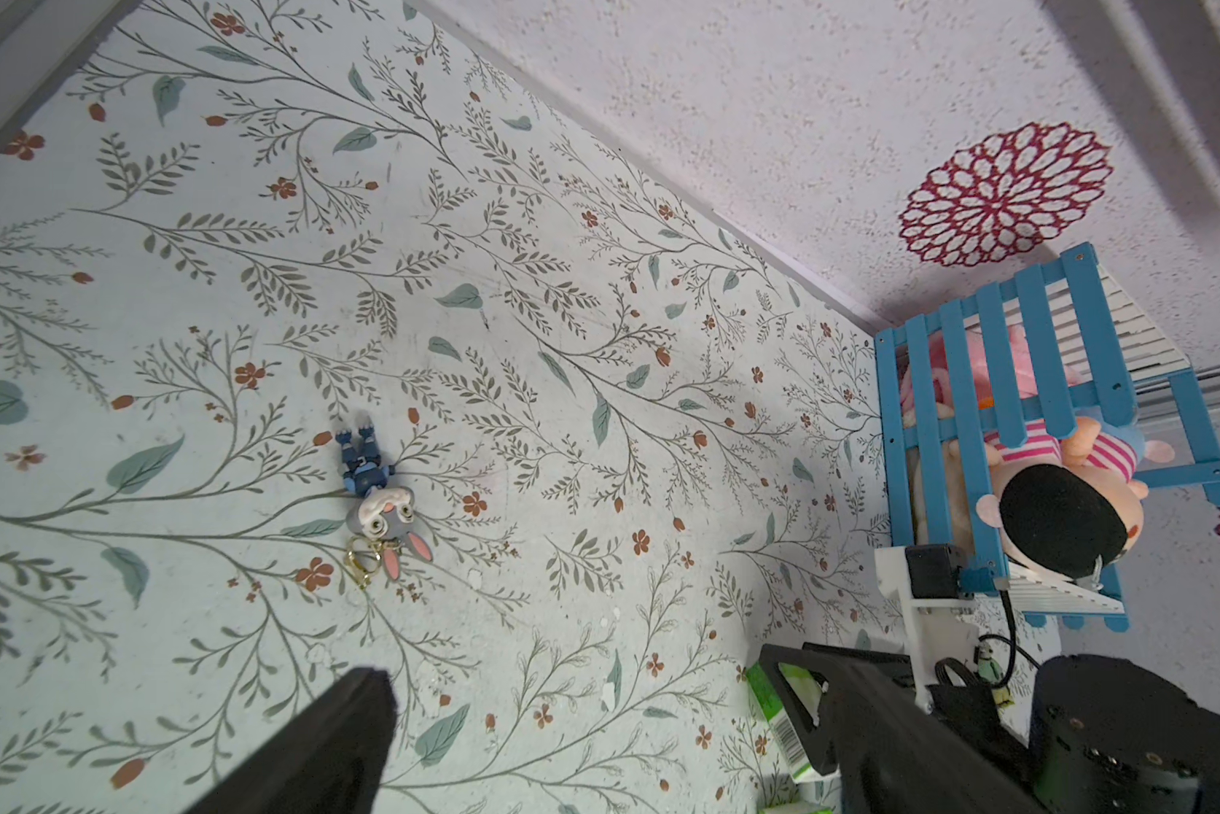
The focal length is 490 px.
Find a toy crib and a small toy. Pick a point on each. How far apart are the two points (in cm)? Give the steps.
Toy crib: at (1088, 329), depth ≈ 44.3 cm
Small toy: at (383, 517), depth ≈ 25.8 cm
Offset in the image plane ≈ 56.1 cm
Depth offset = 44.3 − 25.8 = 18.5 cm
Total distance = √(offset in the image plane² + depth offset²) = √(56.1² + 18.5²) = 59.1 cm
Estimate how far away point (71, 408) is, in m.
0.225
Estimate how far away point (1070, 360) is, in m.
0.473
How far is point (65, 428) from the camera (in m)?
0.222
